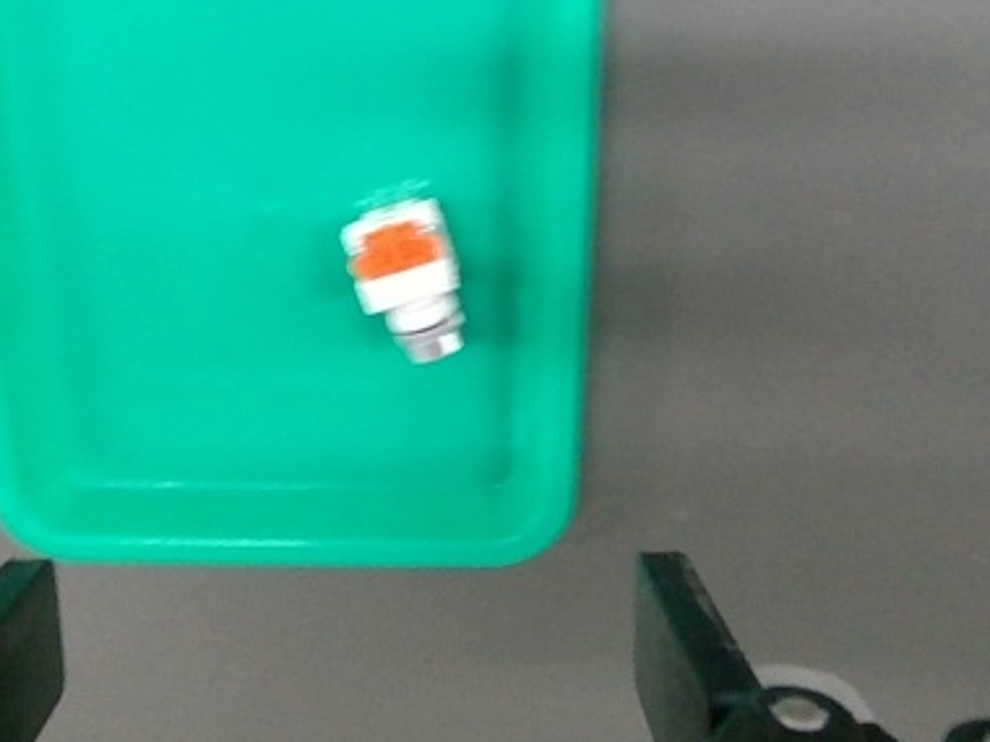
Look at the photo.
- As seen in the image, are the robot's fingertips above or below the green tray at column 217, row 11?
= below
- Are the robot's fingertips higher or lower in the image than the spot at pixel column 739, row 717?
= higher
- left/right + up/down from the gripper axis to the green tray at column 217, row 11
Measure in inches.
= left: 2.7, then up: 5.2
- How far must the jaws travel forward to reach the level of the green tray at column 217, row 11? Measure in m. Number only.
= 0.252
